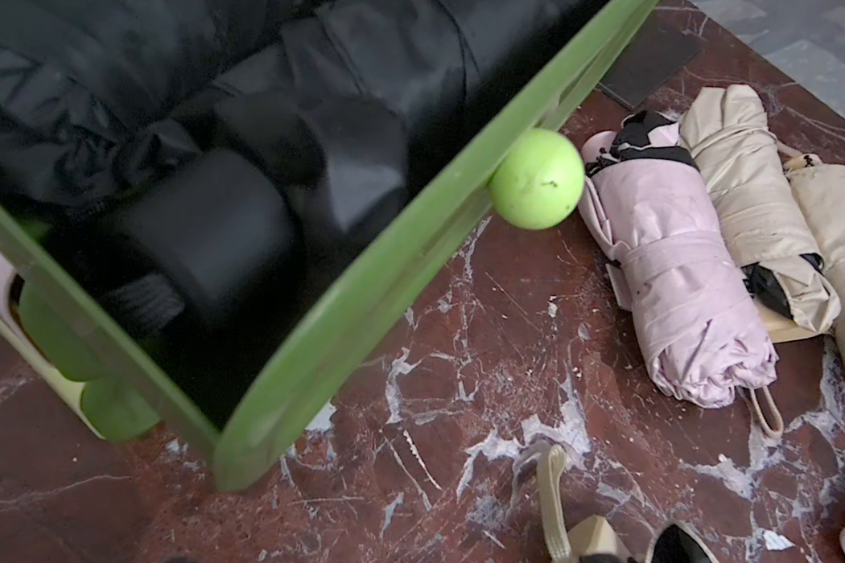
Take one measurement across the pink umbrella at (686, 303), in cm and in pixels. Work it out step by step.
Real size ≈ 16.9 cm
Edge pixels: (614, 132), (729, 403)
Size in the image = √((729 - 614)² + (403 - 132)²) = 294 px
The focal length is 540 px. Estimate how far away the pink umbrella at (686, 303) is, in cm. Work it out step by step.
Depth = focal length · real size / size in the image = 540 · 16.9 / 294 = 31.0 cm
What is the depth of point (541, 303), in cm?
33.9
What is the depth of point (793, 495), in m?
0.302
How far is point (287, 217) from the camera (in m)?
0.094
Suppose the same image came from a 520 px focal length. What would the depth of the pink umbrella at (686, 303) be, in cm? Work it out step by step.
Depth = focal length · real size / size in the image = 520 · 16.9 / 294 = 29.9 cm
